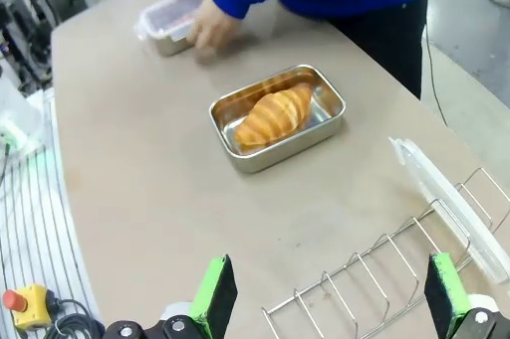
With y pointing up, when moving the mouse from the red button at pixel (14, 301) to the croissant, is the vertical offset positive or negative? positive
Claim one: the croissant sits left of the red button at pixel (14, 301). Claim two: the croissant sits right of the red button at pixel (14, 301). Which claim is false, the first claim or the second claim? the first claim
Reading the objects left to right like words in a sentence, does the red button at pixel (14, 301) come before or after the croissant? before
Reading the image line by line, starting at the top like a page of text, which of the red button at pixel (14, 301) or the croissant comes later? the red button
